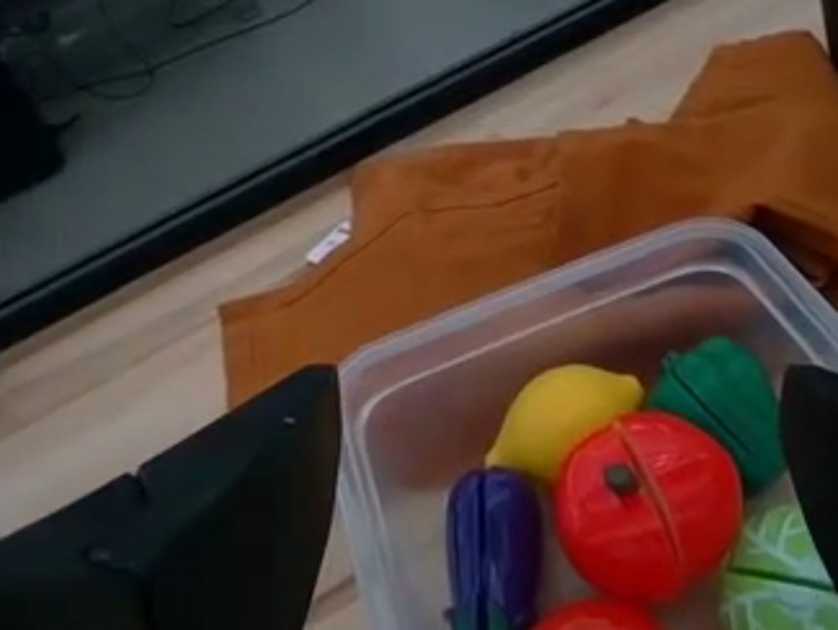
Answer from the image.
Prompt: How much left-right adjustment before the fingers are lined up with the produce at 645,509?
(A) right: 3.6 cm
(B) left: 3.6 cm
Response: (A)

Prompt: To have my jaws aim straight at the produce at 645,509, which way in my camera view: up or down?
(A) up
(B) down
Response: (B)

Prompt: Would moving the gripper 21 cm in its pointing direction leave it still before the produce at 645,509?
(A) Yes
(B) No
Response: (B)

